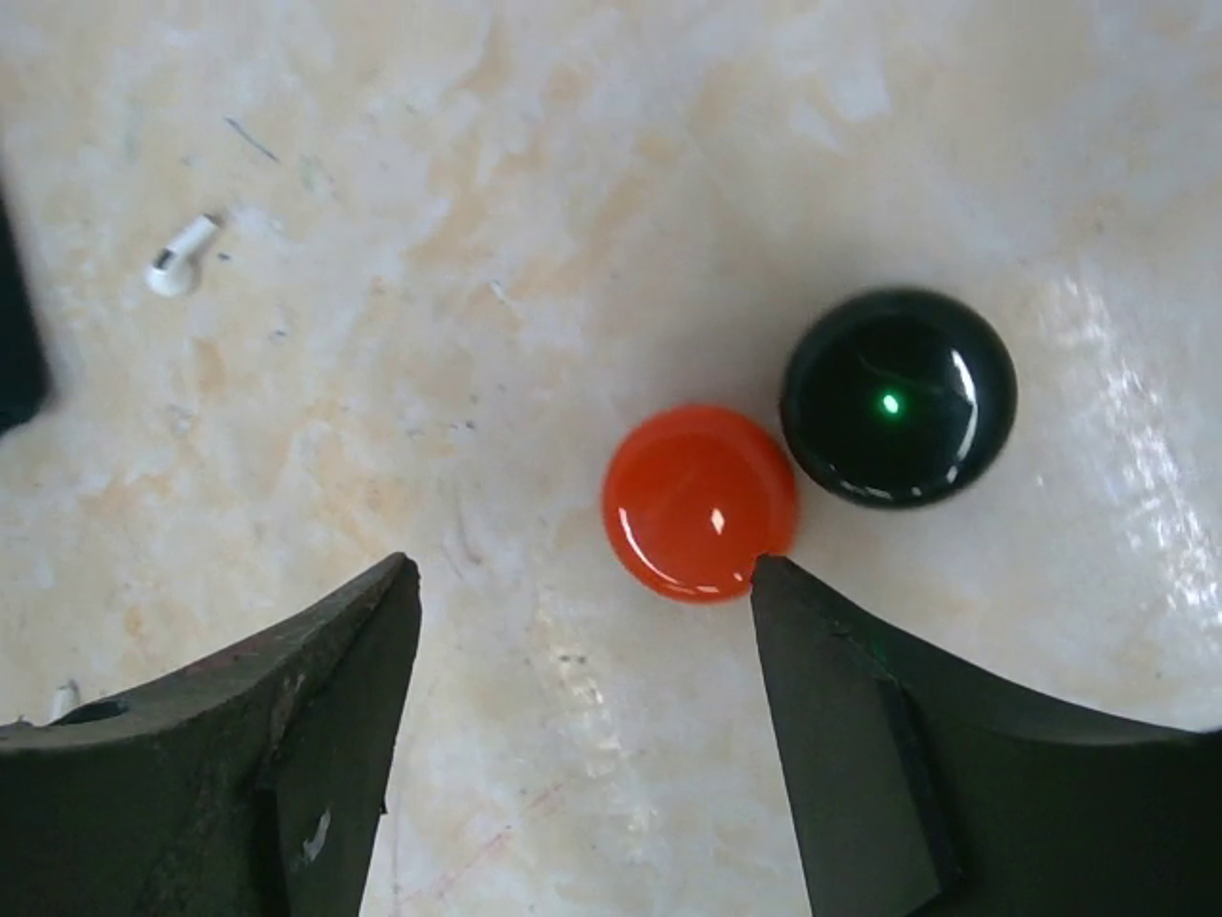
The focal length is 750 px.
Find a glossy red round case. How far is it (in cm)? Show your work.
Position in the image: (699, 503)
Edges: (699, 405), (699, 602)
Apparent size = 602 - 405 = 197 px
Actual size ≈ 4.7 cm
Depth = focal length * actual size / apparent size = 750 * 4.7 / 197 = 17.9 cm
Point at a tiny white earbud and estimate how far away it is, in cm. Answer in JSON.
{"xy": [182, 258], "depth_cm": 24.3}
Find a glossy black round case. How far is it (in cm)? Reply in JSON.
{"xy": [898, 396], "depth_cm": 15.6}
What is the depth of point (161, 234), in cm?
25.8
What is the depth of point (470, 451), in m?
0.222
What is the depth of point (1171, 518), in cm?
15.8
